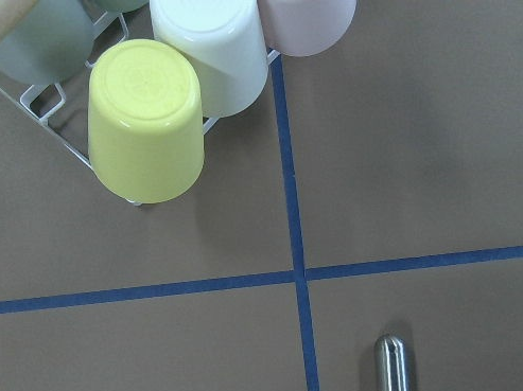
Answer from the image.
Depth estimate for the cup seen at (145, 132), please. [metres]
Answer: 0.258
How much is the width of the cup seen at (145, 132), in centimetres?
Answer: 6.1
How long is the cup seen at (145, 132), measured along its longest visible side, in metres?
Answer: 0.097
